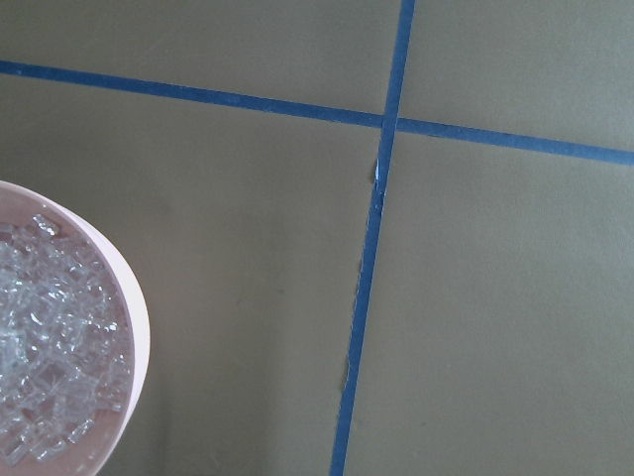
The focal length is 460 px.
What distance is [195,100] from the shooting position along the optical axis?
13.87 inches

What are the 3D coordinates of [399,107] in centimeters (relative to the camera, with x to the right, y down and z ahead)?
(6.2, -9.8, 35.0)

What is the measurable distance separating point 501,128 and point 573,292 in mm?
135

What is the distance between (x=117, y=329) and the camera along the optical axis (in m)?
0.313

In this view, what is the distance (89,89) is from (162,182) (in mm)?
92

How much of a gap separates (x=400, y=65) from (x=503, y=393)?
26.0cm

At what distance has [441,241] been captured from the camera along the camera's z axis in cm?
34.8

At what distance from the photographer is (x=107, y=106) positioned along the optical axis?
35.3cm

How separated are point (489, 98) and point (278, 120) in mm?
162

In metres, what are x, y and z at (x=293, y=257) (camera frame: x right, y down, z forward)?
(-0.019, 0.016, 0.349)

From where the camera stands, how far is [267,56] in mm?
352

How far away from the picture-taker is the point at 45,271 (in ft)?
1.013

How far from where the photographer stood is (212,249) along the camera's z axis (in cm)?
35.0

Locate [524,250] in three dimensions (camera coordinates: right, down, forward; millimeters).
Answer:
(156, 11, 347)

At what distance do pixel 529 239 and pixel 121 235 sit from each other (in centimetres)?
31.1

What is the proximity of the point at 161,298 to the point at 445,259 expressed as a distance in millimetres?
218

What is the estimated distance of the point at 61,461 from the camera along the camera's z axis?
30.0cm

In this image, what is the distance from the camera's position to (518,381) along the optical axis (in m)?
0.346
